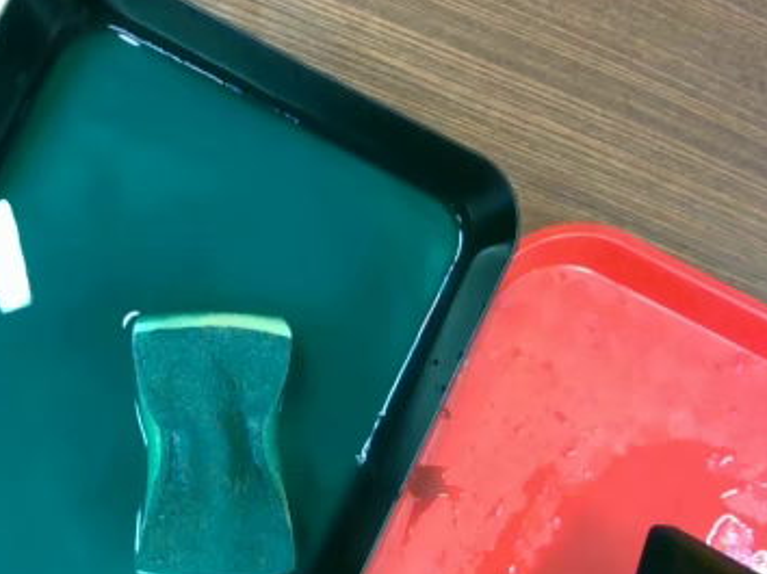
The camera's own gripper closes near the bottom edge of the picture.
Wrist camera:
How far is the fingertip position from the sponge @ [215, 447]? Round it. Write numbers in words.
Fifteen centimetres.
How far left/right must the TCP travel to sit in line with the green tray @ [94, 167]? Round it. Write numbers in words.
Left by seven centimetres.
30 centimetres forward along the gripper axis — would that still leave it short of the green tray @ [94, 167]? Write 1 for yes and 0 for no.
0
